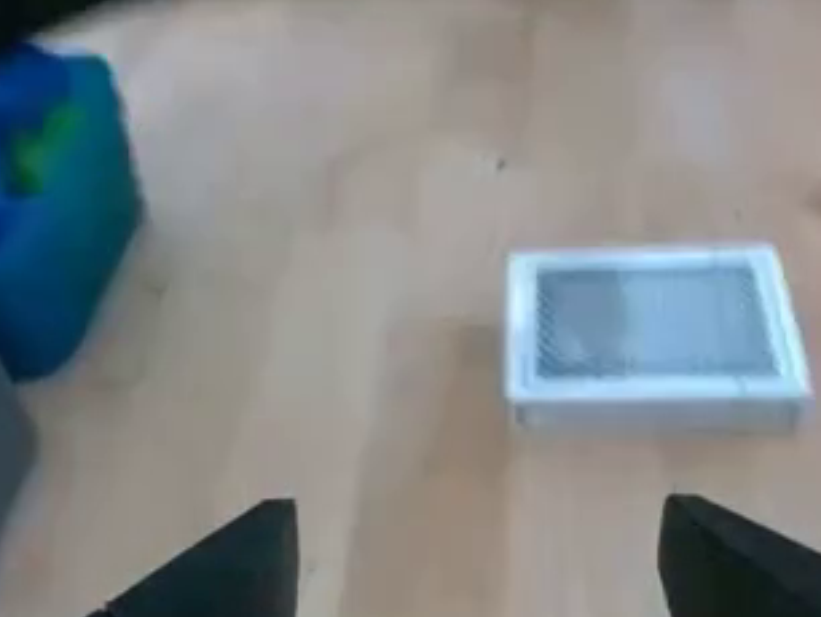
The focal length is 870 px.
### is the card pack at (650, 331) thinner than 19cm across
yes

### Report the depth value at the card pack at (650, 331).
11.1in or so.

